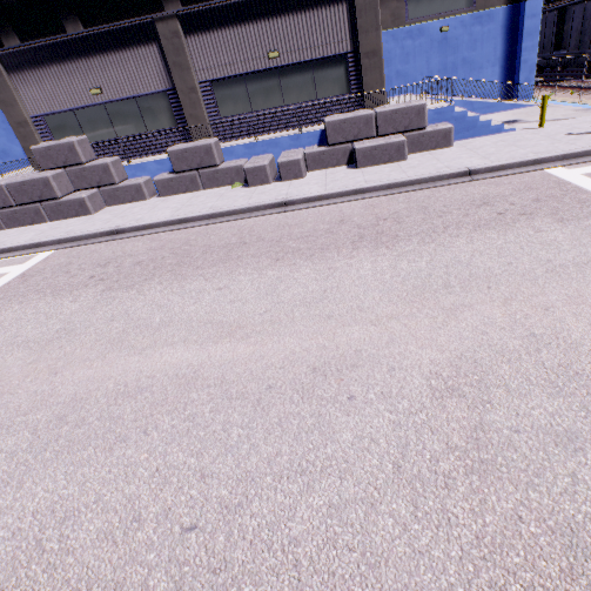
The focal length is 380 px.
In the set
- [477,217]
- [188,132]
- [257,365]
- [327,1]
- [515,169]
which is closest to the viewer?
[257,365]

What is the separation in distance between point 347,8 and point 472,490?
1774cm

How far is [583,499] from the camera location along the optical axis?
309 cm

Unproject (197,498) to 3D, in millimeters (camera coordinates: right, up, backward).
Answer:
(-1009, -2144, -4002)

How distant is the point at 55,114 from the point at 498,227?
19633 mm

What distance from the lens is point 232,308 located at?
294 inches

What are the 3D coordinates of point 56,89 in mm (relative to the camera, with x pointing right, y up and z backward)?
(-10400, 9027, -17616)

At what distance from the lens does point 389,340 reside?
5.58m

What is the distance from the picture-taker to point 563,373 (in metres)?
4.31

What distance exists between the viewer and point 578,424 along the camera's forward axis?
3698 millimetres

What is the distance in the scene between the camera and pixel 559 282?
5903 mm

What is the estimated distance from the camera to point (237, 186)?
52.0ft

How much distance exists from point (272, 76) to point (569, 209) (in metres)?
13.4

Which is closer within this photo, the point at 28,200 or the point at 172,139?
the point at 28,200

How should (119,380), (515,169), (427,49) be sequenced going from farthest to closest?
(427,49) → (515,169) → (119,380)

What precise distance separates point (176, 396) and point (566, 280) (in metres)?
6.44

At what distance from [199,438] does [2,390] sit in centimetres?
414

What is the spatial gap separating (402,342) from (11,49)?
2087cm

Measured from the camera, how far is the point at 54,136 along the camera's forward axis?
18758 mm

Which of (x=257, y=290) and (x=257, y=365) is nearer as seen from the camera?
(x=257, y=365)

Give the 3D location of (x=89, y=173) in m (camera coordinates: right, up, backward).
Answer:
(-8.52, 5.09, -16.58)

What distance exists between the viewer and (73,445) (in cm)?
511

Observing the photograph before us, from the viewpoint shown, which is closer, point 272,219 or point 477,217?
point 477,217
